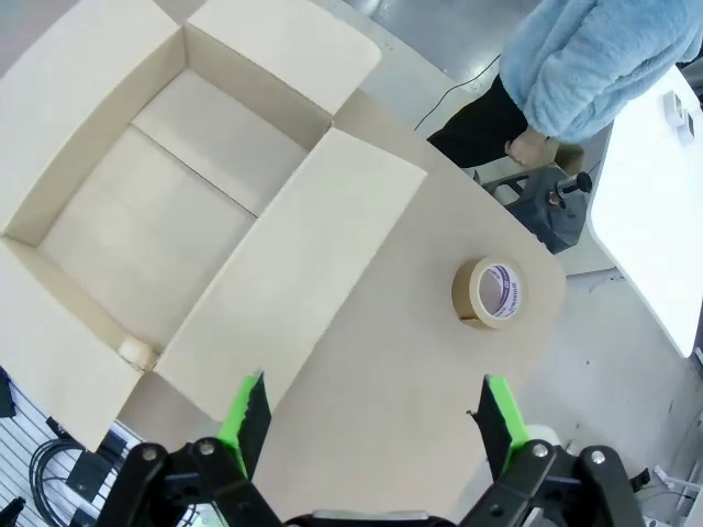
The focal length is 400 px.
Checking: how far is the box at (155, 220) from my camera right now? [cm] around 46.7 centimeters
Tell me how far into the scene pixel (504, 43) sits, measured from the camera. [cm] around 186.2 centimeters
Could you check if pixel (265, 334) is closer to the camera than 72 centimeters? yes
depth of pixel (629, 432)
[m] around 1.834 meters
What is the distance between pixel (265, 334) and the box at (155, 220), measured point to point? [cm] around 22.7 centimeters
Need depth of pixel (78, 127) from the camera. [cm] around 35.9 centimeters
